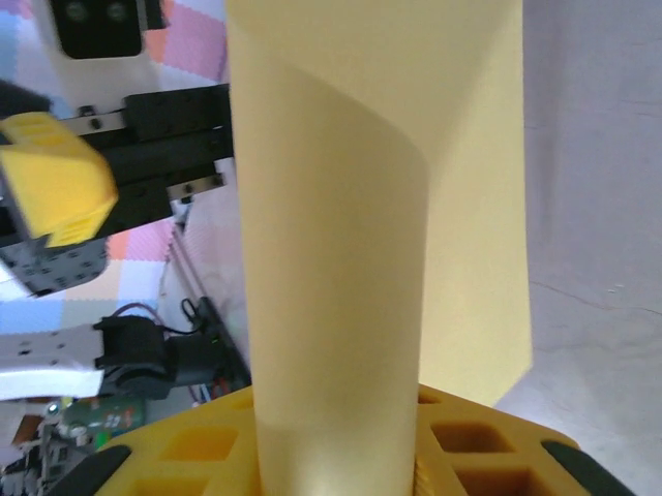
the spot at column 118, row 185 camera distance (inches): 8.5
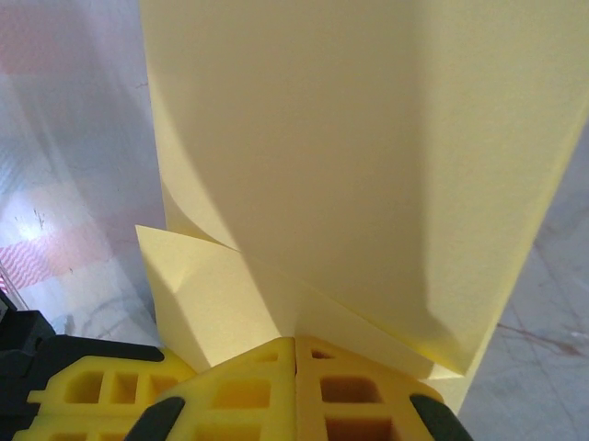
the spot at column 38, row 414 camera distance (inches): 4.1
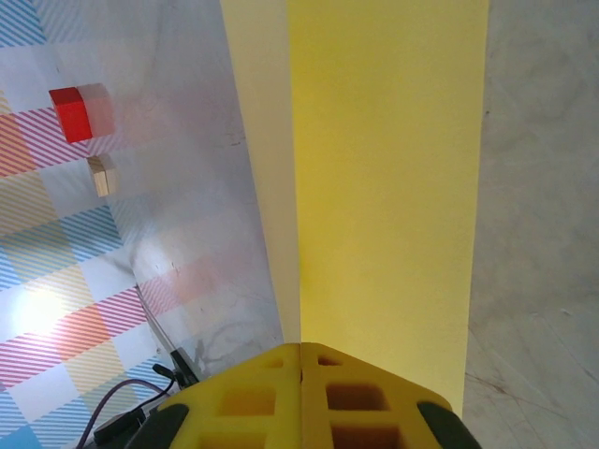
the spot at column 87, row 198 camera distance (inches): 25.1
